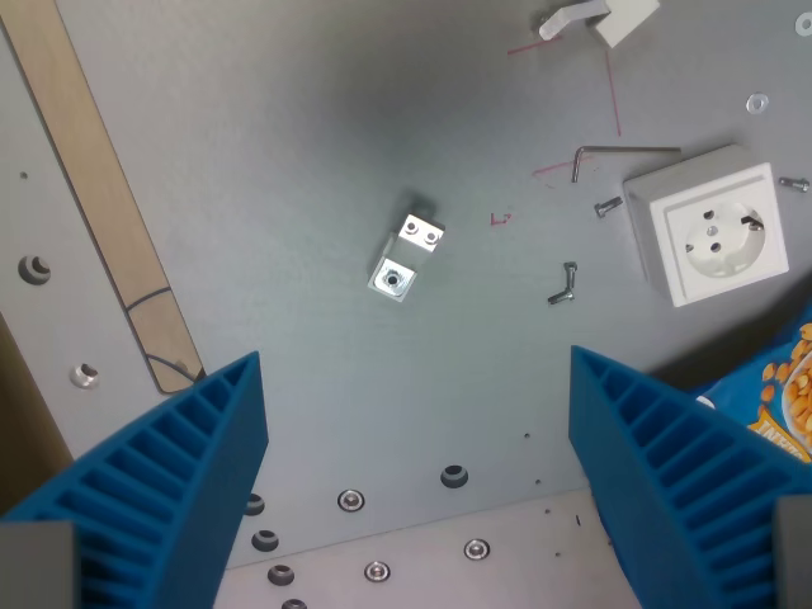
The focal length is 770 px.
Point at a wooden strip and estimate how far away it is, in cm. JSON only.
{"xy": [103, 190], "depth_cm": 38.2}
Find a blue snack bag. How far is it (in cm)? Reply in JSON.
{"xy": [774, 392], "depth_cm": 38.7}
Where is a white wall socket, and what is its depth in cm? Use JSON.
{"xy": [711, 226], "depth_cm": 36.7}
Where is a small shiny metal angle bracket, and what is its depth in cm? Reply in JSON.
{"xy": [406, 256], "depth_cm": 38.8}
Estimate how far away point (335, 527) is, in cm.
46.6
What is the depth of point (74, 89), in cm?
36.3
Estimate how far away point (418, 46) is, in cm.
35.9
